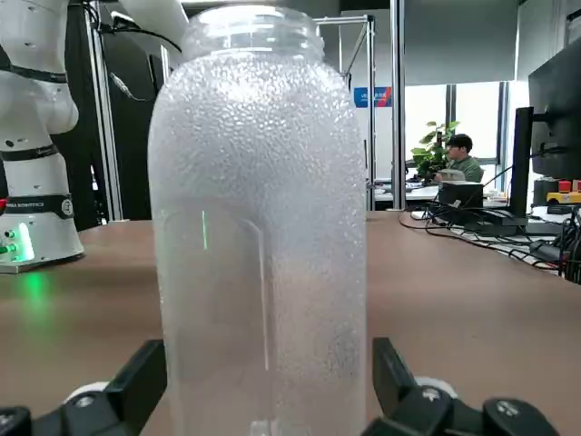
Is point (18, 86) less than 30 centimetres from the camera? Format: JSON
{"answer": false}

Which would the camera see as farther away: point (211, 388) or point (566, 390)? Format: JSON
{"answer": "point (566, 390)"}

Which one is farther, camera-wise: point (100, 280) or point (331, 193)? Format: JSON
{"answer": "point (100, 280)"}

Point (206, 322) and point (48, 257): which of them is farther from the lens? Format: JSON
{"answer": "point (48, 257)"}

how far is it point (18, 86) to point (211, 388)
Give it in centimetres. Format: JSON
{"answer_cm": 83.6}

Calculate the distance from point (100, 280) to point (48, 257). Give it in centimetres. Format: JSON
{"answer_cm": 19.7}

